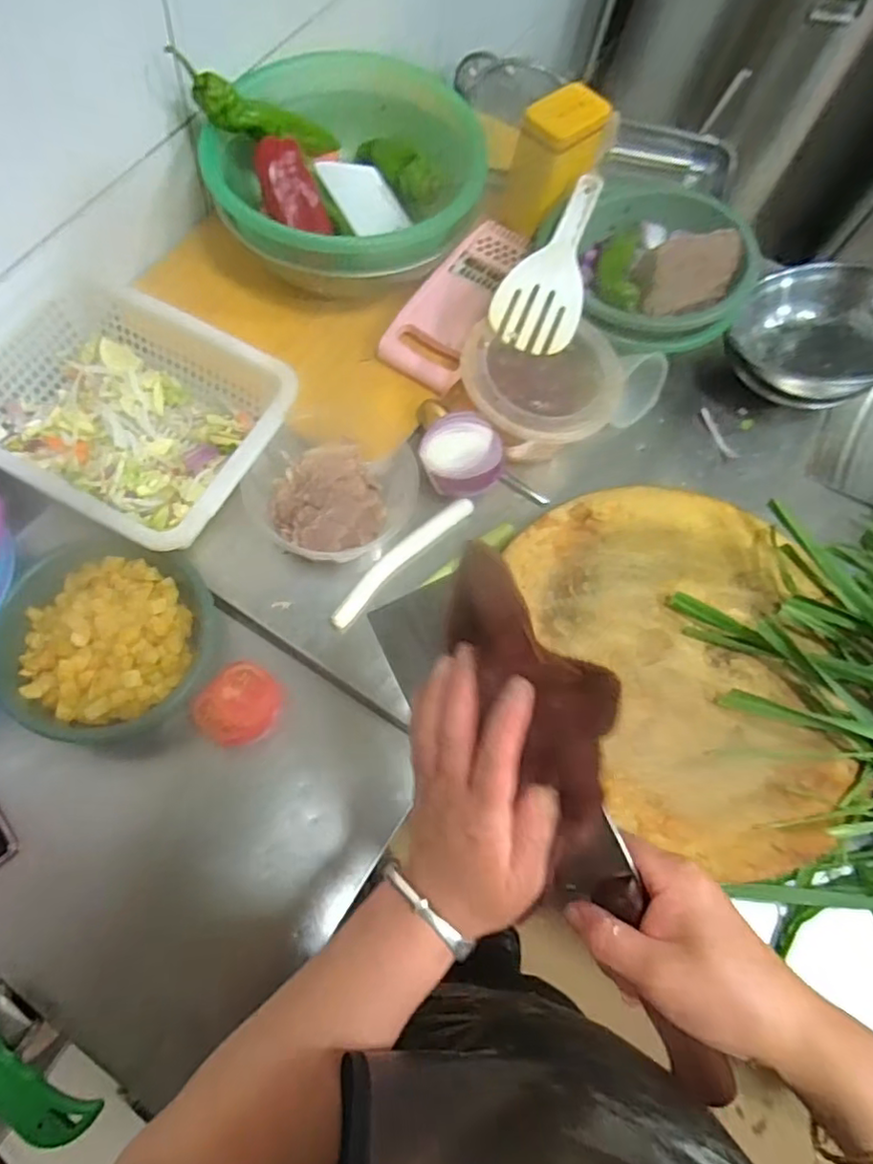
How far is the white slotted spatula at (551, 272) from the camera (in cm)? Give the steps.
Endpoints: (600, 176), (514, 349)
Physical size ≈ 21.5 cm
Apparent size = √((600 − 514)² + (349 − 176)²) = 193 px
Focal length ≈ 610 px
Depth = focal length × physical size ÷ apparent size = 610 × 21.5 ÷ 193 = 68.0 cm
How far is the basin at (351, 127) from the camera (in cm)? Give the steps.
Endpoints: (197, 168), (488, 168)
Physical size ≈ 34.6 cm
Apparent size = 488 − 197 = 291 px
Depth = focal length × physical size ÷ apparent size = 610 × 34.6 ÷ 291 = 72.5 cm
